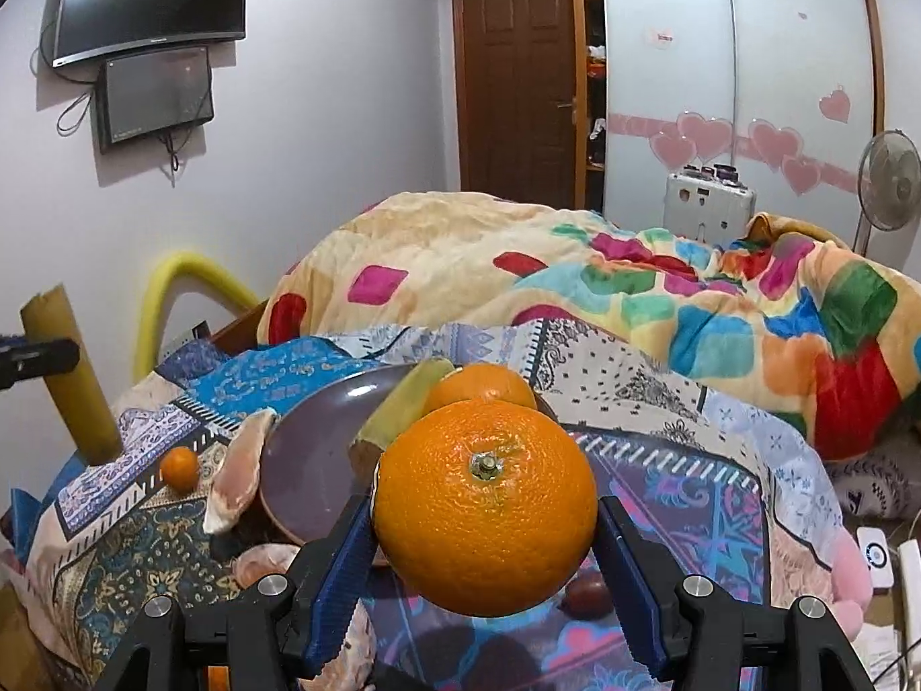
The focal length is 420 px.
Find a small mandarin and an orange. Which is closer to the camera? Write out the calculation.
Small mandarin: pixel (179, 468), depth ~ 24.0 cm
Orange: pixel (487, 505), depth ~ 9.2 cm
Comparison: 9.2 < 24.0
Closer: orange
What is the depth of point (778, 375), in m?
0.41
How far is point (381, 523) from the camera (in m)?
0.10
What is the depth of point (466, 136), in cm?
234.8
